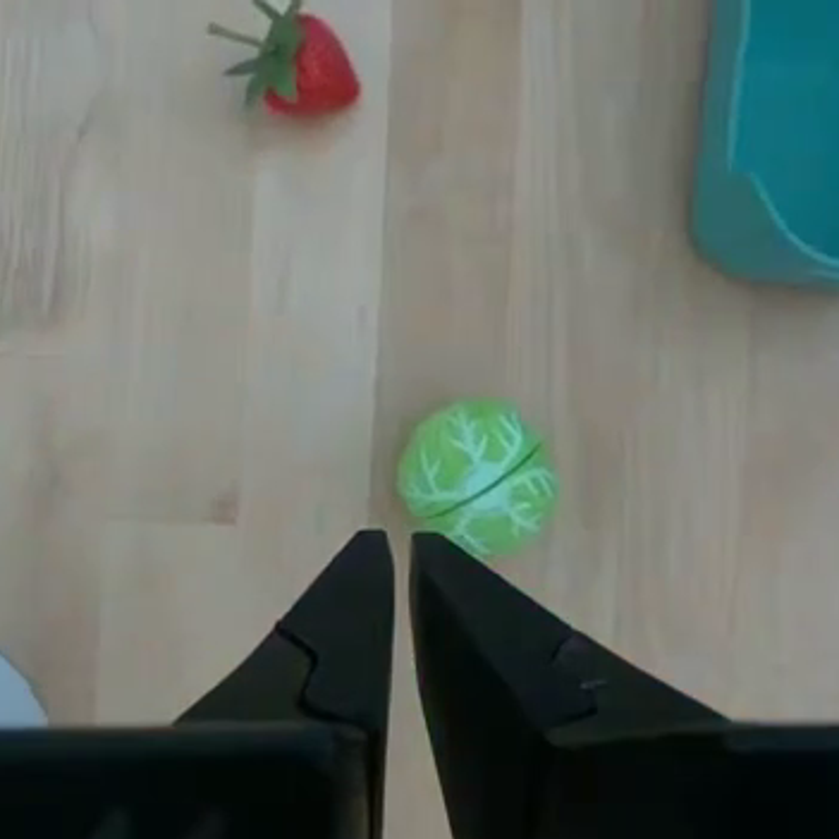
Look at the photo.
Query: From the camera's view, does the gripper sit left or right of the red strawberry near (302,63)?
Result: right
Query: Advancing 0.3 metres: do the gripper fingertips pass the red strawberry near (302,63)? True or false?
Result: true
